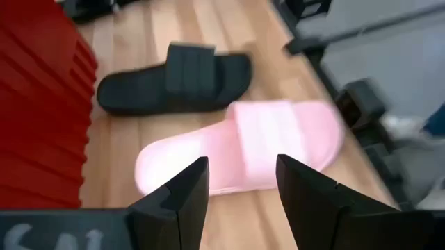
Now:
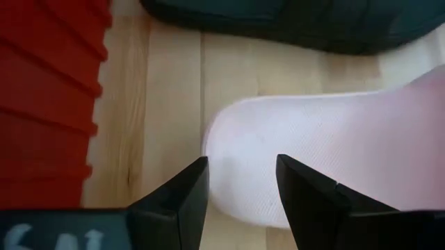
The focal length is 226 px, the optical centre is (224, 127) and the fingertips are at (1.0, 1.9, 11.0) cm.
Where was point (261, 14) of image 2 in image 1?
[154, 102]
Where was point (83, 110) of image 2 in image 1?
[76, 169]
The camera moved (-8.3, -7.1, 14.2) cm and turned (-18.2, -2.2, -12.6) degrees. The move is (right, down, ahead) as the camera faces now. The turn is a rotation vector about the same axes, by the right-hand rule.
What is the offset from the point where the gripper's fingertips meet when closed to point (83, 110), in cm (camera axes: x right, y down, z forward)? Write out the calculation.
Match in image 1: (76, 169)
Lens distortion: small
With the camera's turn undone = (76, 169) rotated by (18.2, 2.2, 12.6) degrees = (88, 65)
Shift in y = 65 - 110 = -45 px
Pixels from centre = 65 - 127 = -62 px
Depth = (focal length * move down - pixels from centre * move ahead) / shift = (226 * (-7.1) - (-62) * 14.2) / (-45) = (-1604.6 - (-880.4)) / (-45) = -724.2 / (-45) = 16.1 cm
Right of the camera = (x - centre x) * depth / focal length = (83 - 224) * 16.1 / 226 = -10.0 cm
Down from the camera = (y - centre y) * depth / focal length = (110 - 127) * 16.1 / 226 = -1.2 cm
From the fingertips = (right, down, depth) - fingertips = (-10.0, -1.2, 16.1) - (1.0, 1.9, 11.0) = (-11.0, -3.1, 5.1) cm
Between the fingers? no
